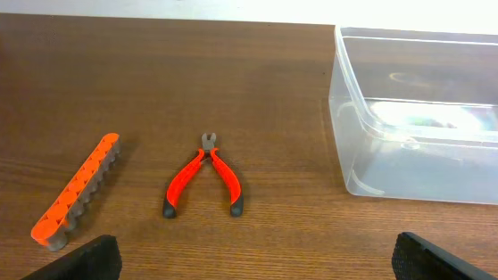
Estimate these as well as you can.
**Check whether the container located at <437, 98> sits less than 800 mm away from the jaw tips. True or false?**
true

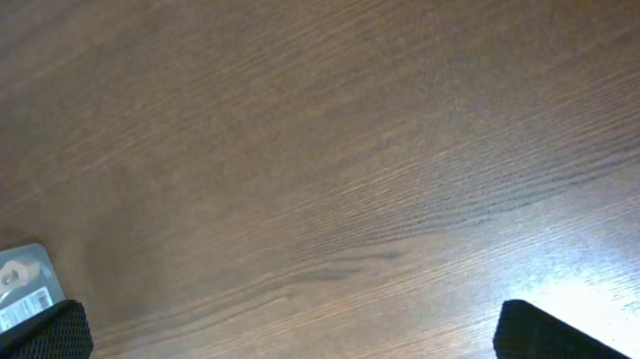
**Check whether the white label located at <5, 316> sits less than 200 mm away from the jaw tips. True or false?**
false

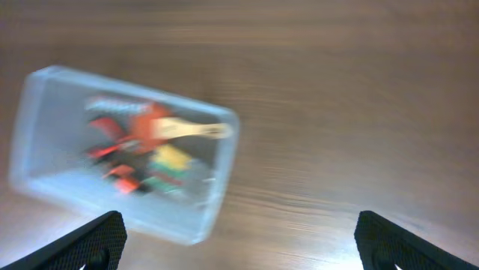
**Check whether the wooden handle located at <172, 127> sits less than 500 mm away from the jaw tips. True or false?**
true

